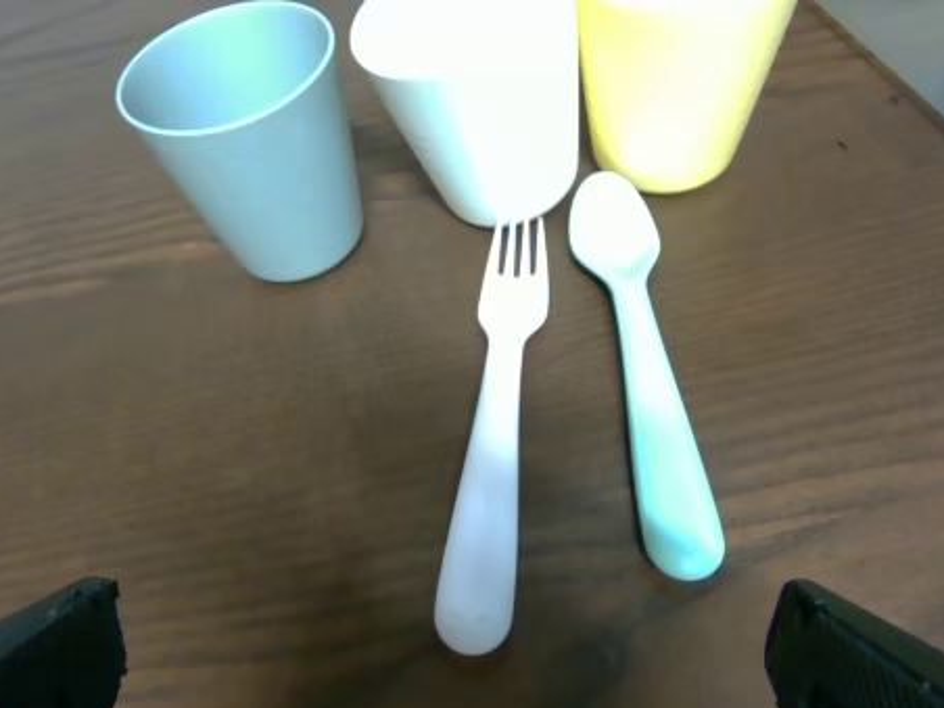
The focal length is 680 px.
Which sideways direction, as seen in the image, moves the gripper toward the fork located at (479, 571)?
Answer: Right
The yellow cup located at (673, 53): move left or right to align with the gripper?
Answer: Left
